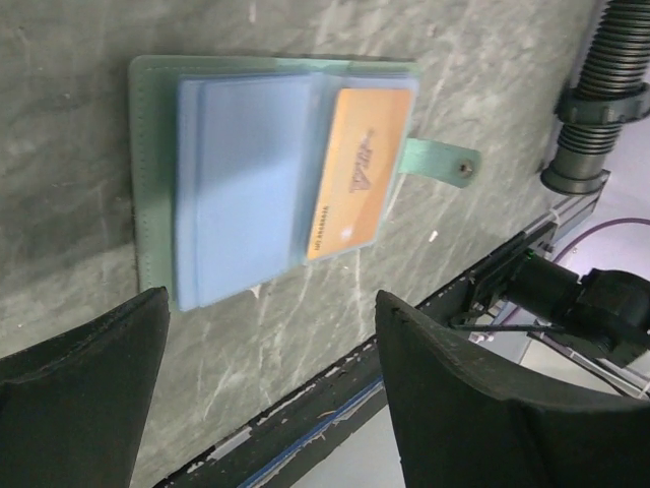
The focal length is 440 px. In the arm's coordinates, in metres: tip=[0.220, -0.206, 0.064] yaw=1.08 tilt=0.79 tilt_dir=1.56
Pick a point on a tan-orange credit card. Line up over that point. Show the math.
Tan-orange credit card: pixel (371, 109)
Where the gripper would land: (202, 247)
Gap right in the picture ~ 0.091 m
Gap up in the picture ~ 0.042 m
Picture right, in the arm's axes = (cos(yaw), sin(yaw)) = (cos(1.08), sin(1.08)) = (0.471, 0.882)
Picture up, in the arm's axes = (-sin(yaw), cos(yaw)) = (-0.882, 0.471)
Move = gap right * picture right + gap up * picture up = 0.091 * (0.471, 0.882) + 0.042 * (-0.882, 0.471) = (0.006, 0.100) m
New position = tip + move = (0.220, -0.206) + (0.006, 0.100) = (0.226, -0.106) m
Distance to move = sqrt(0.006**2 + 0.100**2) = 0.100 m
Lined up to begin with (within 0.02 m)? 0.100 >= 0.02, so no
